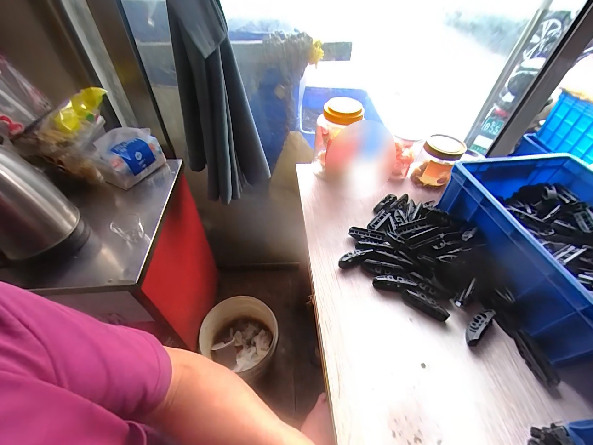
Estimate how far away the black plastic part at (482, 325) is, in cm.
39.5
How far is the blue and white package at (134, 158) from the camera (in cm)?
69.6
